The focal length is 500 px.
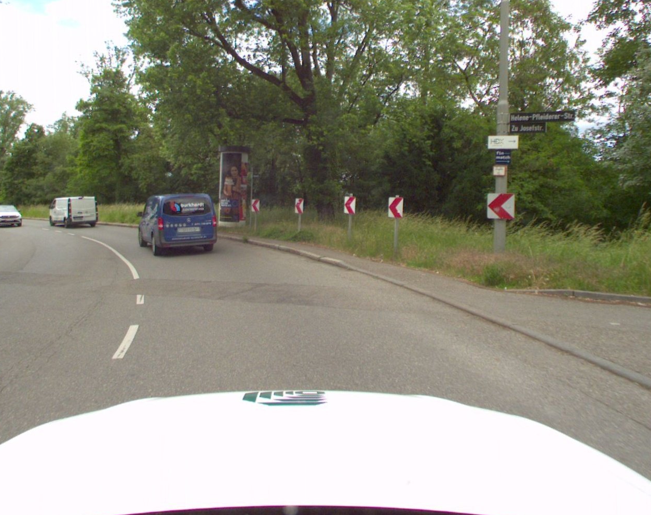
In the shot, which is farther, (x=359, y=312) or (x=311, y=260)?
(x=311, y=260)

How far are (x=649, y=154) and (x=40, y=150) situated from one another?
2367 inches

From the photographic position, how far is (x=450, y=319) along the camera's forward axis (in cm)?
668

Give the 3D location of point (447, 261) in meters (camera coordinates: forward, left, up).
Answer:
(10.92, -2.48, -0.05)

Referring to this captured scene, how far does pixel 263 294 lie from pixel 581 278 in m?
5.15

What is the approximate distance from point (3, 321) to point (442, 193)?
16.9 m

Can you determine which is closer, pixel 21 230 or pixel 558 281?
pixel 558 281

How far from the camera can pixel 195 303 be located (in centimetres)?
789

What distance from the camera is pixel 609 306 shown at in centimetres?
769

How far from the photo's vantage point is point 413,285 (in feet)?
29.3

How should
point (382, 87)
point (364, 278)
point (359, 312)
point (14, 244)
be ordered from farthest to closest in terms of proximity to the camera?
point (14, 244)
point (382, 87)
point (364, 278)
point (359, 312)

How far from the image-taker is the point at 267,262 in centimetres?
1268

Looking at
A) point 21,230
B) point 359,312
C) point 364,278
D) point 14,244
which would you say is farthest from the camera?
point 21,230

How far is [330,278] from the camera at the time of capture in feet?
33.1

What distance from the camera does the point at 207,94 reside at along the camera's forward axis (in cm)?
1811

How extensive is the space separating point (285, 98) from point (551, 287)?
15.8 meters

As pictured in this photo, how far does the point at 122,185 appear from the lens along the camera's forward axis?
45.5m

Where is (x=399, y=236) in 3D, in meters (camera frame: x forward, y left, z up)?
(13.16, -1.82, 0.56)

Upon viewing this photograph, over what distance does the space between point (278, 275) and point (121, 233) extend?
58.2ft

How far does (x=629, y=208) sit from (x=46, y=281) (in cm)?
2023

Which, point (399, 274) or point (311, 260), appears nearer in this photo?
point (399, 274)

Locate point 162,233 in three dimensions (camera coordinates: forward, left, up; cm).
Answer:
(1404, 472, 69)

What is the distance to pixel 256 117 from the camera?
21148 mm
